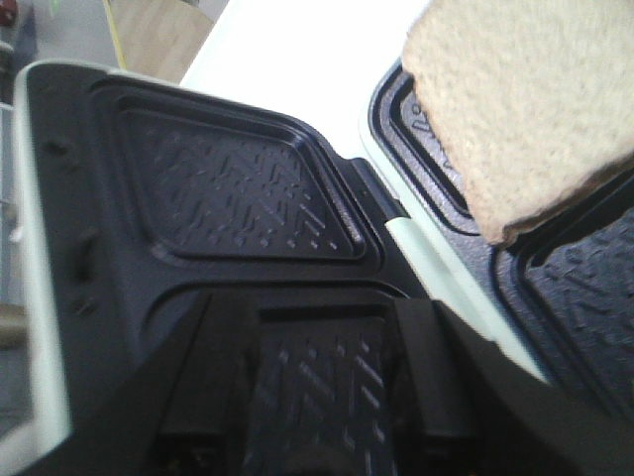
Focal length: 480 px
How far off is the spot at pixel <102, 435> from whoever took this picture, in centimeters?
6.9cm.
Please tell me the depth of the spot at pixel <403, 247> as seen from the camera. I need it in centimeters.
25.3cm.
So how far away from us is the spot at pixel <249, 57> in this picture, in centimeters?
52.3cm.
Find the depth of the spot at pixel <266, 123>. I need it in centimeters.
27.3cm.
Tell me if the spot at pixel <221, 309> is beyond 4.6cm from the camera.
Yep.
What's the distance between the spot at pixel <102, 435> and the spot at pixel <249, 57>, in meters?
0.498m.
